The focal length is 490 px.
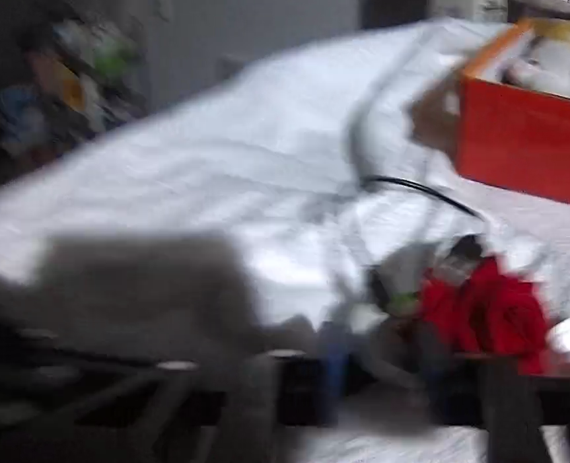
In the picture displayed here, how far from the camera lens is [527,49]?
38.5 centimetres

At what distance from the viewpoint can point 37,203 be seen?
30.1 cm

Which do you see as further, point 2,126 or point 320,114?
point 2,126

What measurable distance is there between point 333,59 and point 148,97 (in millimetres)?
1482

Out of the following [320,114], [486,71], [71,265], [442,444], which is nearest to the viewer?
[442,444]

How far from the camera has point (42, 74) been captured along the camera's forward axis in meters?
1.895

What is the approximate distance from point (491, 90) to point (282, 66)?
19.0cm

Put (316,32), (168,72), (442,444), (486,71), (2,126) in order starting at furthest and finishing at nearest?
1. (2,126)
2. (168,72)
3. (316,32)
4. (486,71)
5. (442,444)

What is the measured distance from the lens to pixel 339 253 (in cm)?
22.2

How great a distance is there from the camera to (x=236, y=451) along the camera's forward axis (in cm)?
6.4

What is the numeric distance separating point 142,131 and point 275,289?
20.7cm

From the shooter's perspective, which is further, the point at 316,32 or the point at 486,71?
the point at 316,32

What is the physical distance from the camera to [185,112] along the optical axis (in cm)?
38.1

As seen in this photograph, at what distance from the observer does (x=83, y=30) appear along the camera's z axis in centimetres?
149.1

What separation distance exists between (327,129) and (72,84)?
5.171ft

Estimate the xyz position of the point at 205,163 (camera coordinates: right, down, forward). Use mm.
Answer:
(-55, -46, 333)

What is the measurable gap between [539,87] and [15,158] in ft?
7.775

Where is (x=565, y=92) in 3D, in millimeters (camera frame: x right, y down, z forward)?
(207, -106, 314)

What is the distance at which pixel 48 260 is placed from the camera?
0.250 m

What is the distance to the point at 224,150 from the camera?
349 millimetres

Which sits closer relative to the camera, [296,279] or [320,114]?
[296,279]

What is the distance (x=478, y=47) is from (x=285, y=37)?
2.295ft

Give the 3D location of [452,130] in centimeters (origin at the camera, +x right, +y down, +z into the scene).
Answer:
(13.0, -8.0, 36.4)
